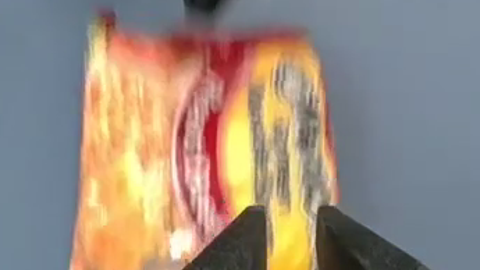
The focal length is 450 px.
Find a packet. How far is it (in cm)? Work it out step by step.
Location: (209, 142)
Edges: (81, 175), (336, 195)
Size in pixels = √((336 − 81)² + (195 − 175)²) = 256 px
True size ≈ 9.7 cm
Distance = focal length × true size / size in pixels = 450 × 9.7 / 256 = 17.1 cm
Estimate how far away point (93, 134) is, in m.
0.163
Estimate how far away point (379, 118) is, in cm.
24.3
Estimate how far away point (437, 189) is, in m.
0.230
